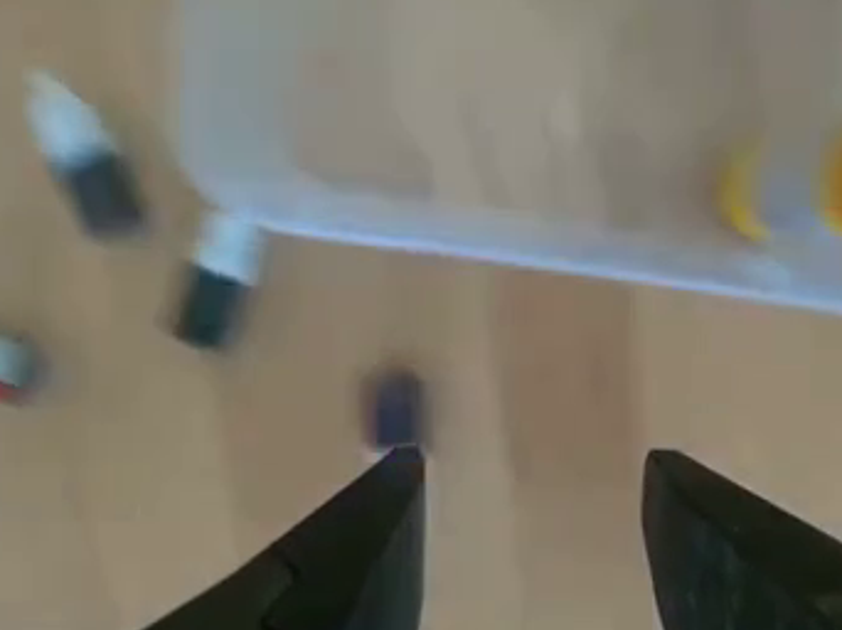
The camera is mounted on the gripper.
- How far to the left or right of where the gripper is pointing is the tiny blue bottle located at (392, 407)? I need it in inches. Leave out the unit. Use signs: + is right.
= -1.2
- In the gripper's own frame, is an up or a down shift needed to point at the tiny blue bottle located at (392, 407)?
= down
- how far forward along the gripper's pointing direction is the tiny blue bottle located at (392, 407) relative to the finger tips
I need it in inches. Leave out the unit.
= 5.4
